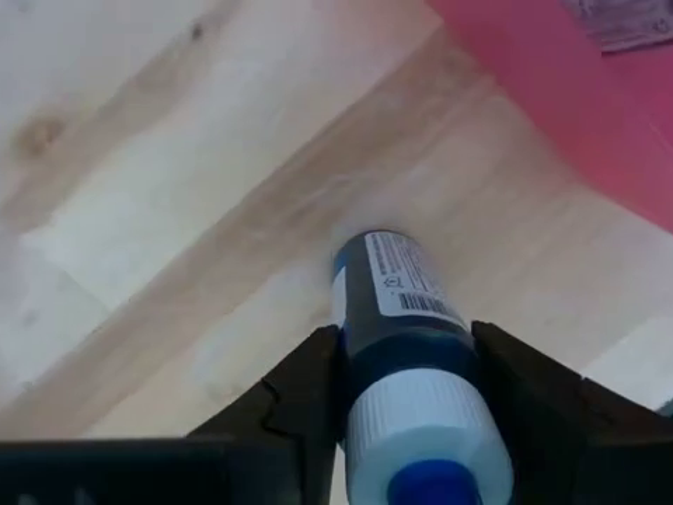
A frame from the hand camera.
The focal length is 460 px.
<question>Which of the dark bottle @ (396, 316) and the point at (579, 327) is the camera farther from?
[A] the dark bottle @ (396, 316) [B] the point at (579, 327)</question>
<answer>B</answer>
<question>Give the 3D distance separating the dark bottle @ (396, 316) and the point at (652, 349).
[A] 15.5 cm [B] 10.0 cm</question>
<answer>A</answer>
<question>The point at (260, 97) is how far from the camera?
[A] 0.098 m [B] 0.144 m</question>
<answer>B</answer>
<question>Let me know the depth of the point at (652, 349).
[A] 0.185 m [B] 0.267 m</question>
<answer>A</answer>
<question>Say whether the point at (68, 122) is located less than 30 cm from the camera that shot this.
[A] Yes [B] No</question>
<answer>A</answer>
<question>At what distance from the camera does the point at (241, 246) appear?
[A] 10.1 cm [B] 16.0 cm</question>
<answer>B</answer>
